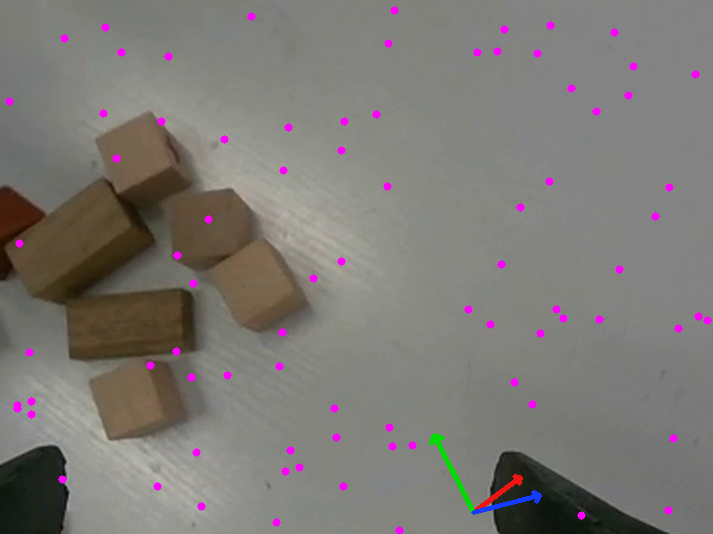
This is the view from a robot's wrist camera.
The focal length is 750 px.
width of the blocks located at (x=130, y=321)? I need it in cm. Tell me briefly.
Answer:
Roughly 3.0 centimeters.
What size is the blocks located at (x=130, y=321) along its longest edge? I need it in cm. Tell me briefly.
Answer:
around 6.2 centimeters
